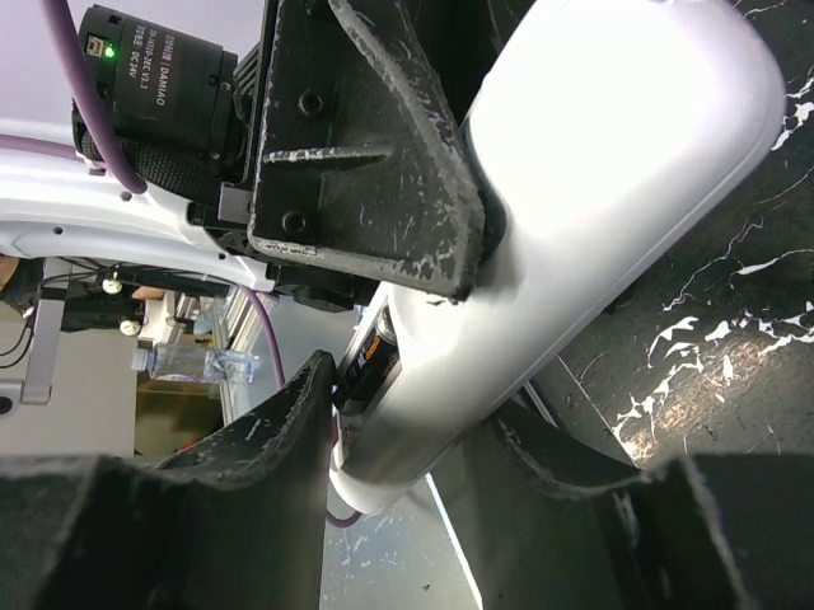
The distance from the fingertips to the small battery is 4 centimeters.
